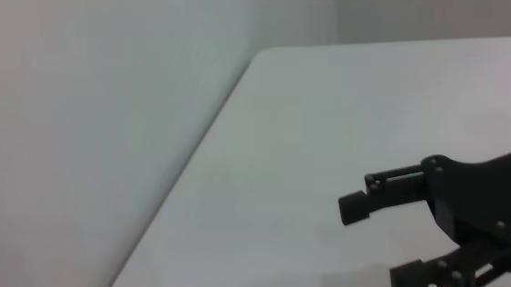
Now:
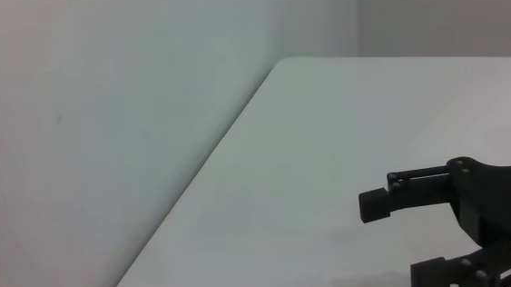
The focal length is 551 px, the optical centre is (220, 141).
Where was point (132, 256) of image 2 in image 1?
[122, 264]
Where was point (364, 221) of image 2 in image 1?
[345, 223]
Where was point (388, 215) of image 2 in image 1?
[367, 216]
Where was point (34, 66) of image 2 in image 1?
[8, 87]
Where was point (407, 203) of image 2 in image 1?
[385, 204]
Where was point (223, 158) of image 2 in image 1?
[207, 159]
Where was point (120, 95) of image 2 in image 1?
[98, 107]
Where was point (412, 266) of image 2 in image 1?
[391, 271]
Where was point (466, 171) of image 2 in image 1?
[440, 169]
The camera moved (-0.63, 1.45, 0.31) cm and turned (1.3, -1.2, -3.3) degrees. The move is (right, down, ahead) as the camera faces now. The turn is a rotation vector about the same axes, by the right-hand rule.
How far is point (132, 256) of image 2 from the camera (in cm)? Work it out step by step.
Match in image 1: (122, 264)
Lens distortion: small
With the camera's turn undone = (122, 264) rotated by (-1.3, 1.2, 3.3) degrees = (126, 271)
Parallax in y = 271 - 256 = 15 px
Pixels from centre = 271 - 141 = 130 px
Depth = (focal length * move down - pixels from centre * move ahead) / parallax = (551 * 1.45 - 130 * 0.31) / 15 = (798.95 - 40.3) / 15 = 758.65 / 15 = 50.6 cm
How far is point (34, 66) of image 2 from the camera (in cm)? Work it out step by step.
Match in image 1: (8, 87)
Lens distortion: small
With the camera's turn undone = (8, 87) rotated by (-1.3, 1.2, 3.3) degrees = (25, 88)
Parallax in y = 88 - 66 = 22 px
Pixels from centre = 88 - 141 = -53 px
Depth = (focal length * move down - pixels from centre * move ahead) / parallax = (551 * 1.45 - (-53) * 0.31) / 22 = (798.95 - (-16.43)) / 22 = 815.38 / 22 = 37.1 cm
